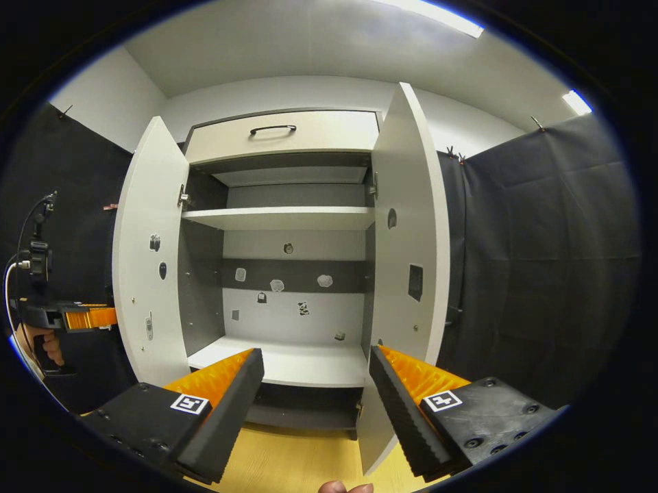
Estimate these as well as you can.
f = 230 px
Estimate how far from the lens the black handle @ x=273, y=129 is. It's roughly 461 mm from the lens.
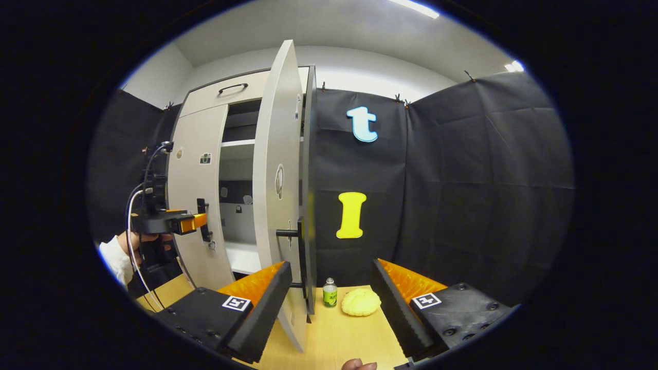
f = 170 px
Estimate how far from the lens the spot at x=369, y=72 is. It's roughly 989 mm from the lens.
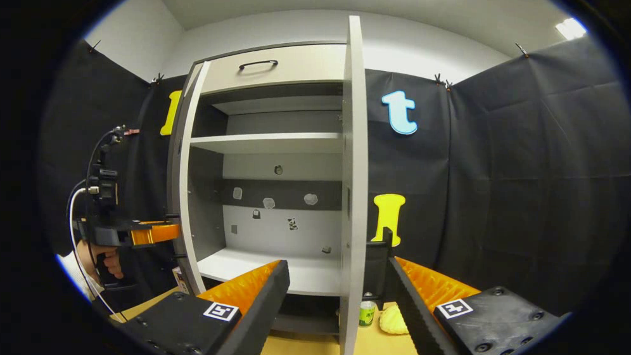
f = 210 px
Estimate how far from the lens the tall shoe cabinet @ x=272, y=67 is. It's roughly 471 mm from the lens.
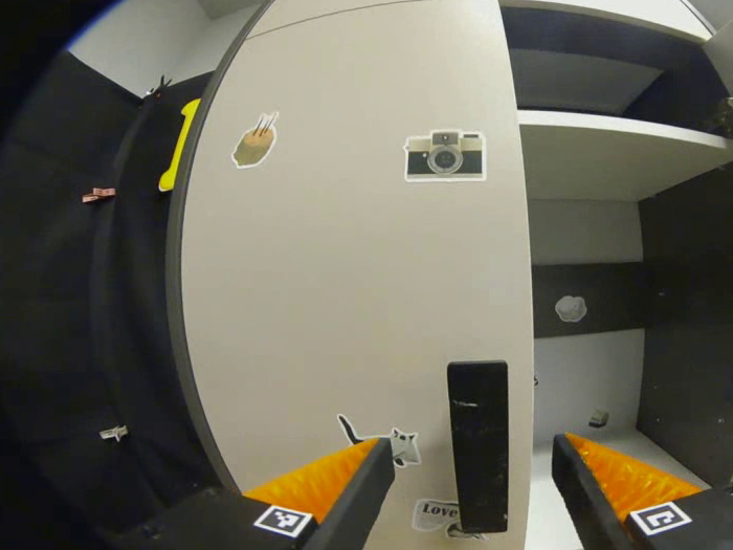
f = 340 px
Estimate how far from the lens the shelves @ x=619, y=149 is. It's roughly 221 mm from the lens.
